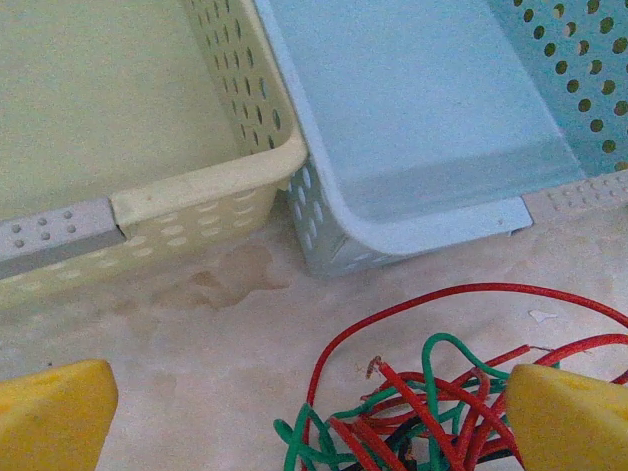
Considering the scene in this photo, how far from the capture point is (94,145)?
200mm

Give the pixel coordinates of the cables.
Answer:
(414, 396)

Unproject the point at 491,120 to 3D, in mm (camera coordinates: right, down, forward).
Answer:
(113, -73, 252)

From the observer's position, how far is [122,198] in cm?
10.9

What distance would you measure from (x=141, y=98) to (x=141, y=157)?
37 millimetres

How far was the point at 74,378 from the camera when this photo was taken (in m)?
0.08

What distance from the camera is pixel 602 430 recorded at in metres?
0.07

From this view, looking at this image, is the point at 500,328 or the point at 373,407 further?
the point at 500,328

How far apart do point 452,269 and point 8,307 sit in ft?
0.70

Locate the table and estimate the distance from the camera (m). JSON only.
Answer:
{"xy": [195, 336], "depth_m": 0.177}

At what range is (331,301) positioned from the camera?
19.4 centimetres

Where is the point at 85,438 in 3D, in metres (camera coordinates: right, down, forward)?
(-0.049, 0.043, 0.082)

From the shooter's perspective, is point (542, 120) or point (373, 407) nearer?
point (373, 407)

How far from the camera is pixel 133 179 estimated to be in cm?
19.7

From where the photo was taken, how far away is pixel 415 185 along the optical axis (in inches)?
8.82

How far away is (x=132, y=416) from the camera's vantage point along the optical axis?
6.32 inches

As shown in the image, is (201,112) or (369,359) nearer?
(369,359)

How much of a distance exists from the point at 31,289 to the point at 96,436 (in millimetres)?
101

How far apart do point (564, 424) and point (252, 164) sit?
0.324 ft

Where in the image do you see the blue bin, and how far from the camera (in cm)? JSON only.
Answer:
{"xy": [414, 115], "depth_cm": 24.2}
